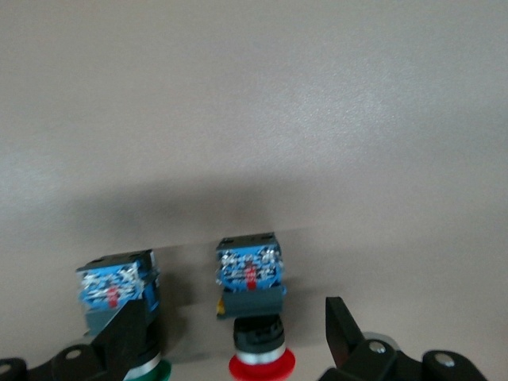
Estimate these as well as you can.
<question>If you trim the photo inward from its right edge, which gets cut off first, the red button seen at 255,313 or the green button seen at 119,298?</question>
<answer>The red button.</answer>
<question>Would swinging the camera right bring the green button seen at 119,298 closer to the middle of the image?</question>
<answer>No.</answer>
